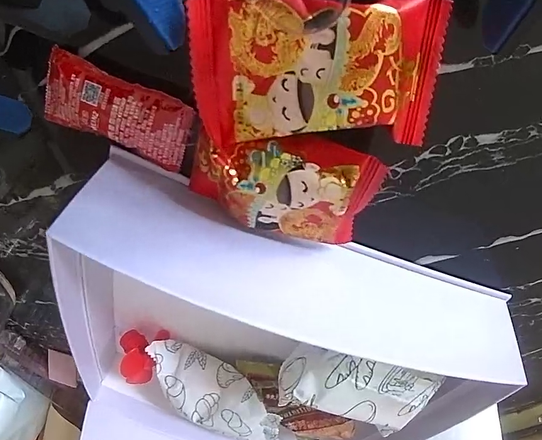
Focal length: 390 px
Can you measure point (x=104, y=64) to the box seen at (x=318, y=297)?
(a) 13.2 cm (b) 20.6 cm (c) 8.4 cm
(a)
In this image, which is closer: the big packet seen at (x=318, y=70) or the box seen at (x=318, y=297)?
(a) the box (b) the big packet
(b)
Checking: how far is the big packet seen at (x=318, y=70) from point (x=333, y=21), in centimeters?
1.7 cm.
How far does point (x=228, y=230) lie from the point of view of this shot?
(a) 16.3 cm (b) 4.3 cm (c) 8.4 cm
(a)
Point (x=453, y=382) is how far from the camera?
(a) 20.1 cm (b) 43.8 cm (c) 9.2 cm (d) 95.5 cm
(a)
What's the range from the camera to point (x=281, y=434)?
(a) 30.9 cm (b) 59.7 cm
(a)
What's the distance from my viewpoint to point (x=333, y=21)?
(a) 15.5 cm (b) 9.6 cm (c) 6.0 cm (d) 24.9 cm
(b)
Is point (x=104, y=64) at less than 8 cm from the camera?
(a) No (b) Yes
(a)
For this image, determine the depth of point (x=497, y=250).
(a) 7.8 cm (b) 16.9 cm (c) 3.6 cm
(b)
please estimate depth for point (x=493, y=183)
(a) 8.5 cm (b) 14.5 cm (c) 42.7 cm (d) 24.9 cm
(b)
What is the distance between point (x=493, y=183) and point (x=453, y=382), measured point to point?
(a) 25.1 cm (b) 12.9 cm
(b)
